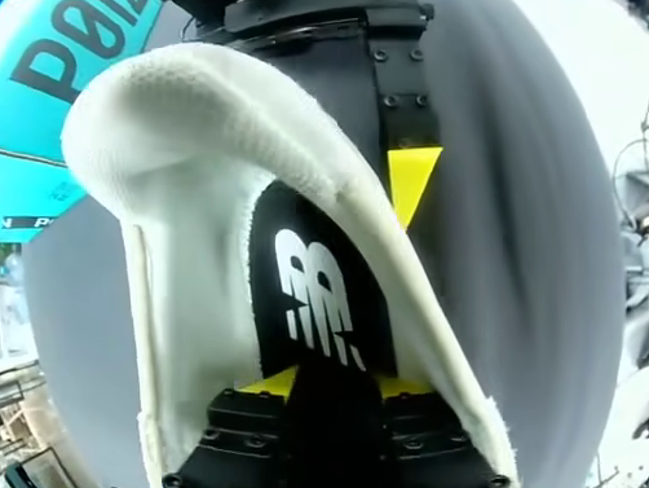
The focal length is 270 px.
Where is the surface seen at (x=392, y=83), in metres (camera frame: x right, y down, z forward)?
(0.024, -0.059, 0.086)

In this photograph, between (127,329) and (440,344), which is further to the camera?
(127,329)

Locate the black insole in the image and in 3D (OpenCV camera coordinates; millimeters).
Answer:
(319, 286), at (-2, 17, 110)

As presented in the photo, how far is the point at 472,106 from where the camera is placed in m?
0.13

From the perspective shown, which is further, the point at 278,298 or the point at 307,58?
the point at 307,58

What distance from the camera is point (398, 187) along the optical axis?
0.09 m

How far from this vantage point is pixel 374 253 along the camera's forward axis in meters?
0.07

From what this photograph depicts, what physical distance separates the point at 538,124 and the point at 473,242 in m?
0.09

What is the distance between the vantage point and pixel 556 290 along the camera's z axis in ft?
0.37

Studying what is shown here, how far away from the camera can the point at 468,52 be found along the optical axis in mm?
127

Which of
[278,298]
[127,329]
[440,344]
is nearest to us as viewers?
[440,344]

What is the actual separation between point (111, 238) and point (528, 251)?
0.28 m

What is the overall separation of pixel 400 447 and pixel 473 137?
14.6 cm

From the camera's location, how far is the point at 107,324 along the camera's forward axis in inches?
6.69

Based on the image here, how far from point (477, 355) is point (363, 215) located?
0.11m

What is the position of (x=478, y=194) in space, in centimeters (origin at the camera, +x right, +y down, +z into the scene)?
(7.9, -2.7, 12.4)

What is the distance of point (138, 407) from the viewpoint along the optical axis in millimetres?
162

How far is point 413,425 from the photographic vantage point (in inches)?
2.56
